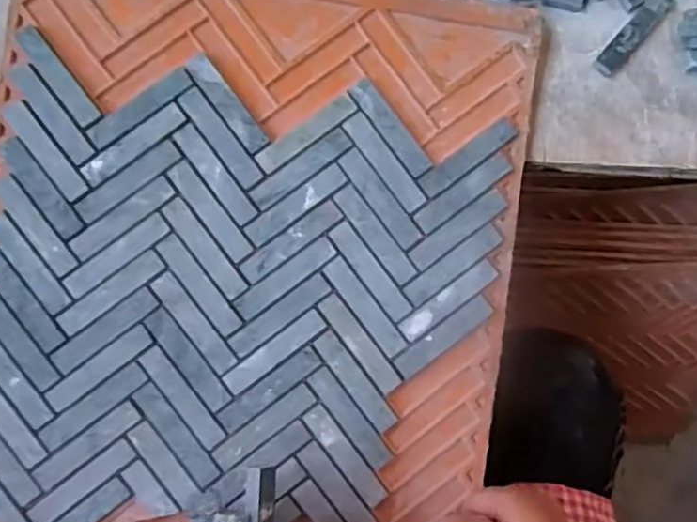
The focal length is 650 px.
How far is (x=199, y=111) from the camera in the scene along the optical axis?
0.372 meters

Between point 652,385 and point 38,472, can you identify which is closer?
point 38,472

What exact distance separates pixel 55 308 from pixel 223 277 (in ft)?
0.310

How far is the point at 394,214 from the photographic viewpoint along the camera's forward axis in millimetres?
373

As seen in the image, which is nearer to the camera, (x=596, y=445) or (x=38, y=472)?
(x=38, y=472)

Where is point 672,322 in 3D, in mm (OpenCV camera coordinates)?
(327, 63, 643)

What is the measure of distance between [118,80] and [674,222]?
19.97 inches

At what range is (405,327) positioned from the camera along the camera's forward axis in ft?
1.212

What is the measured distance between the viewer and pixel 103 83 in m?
0.374

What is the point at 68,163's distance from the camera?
0.368m

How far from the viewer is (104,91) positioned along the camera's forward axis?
37.4 centimetres

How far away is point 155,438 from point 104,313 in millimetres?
77

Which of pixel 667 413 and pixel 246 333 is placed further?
pixel 667 413

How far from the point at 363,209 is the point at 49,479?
232 mm

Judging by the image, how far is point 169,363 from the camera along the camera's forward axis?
0.368 meters

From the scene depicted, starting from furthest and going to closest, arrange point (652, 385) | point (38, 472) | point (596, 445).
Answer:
point (652, 385)
point (596, 445)
point (38, 472)

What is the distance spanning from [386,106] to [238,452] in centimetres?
21.5

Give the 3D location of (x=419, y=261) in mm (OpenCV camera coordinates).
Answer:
(41, 1, 371)

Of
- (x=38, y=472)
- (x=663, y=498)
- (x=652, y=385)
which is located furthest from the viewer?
(x=663, y=498)

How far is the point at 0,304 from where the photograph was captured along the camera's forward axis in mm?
366

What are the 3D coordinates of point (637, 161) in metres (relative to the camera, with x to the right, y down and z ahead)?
(0.174, -0.059, 0.386)

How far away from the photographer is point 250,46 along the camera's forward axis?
378 millimetres

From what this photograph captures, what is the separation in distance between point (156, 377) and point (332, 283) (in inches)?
4.46
